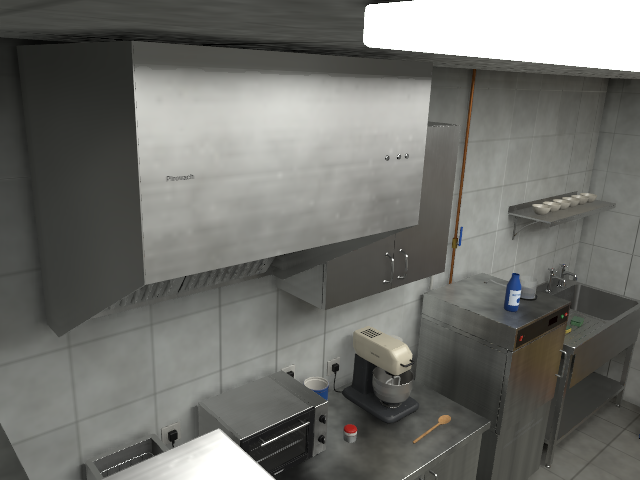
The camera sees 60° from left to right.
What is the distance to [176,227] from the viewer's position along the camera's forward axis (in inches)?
46.38

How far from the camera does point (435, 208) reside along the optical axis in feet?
8.43

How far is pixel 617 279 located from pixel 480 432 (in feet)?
7.99

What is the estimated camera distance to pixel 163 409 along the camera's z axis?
88.06 inches

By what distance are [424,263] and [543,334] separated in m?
0.92

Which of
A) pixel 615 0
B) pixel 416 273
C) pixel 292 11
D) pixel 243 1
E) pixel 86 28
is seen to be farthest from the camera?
pixel 416 273

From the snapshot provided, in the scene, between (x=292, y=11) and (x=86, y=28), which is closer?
(x=292, y=11)

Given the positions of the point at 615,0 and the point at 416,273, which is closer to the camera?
the point at 615,0

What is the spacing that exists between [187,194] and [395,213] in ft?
2.28

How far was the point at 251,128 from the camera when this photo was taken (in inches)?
48.92

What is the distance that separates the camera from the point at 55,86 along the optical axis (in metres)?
1.39

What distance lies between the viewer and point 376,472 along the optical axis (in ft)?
7.59

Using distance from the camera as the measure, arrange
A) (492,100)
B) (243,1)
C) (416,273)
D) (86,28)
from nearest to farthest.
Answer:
(243,1) → (86,28) → (416,273) → (492,100)

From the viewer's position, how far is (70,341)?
191.3 cm

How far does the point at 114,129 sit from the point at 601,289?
13.836ft

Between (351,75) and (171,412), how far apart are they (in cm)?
157.7

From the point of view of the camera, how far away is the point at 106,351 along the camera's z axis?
2.01 m

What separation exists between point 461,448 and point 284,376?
3.003ft

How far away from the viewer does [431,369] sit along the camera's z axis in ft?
10.66

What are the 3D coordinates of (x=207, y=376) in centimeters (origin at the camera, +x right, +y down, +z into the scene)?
(-47.7, 57.9, 234.5)

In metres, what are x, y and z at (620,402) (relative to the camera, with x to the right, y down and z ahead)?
(2.374, 1.284, 4.366)

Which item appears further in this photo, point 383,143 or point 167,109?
point 383,143

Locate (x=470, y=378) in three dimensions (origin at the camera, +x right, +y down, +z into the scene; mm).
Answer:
(829, 763, 3046)
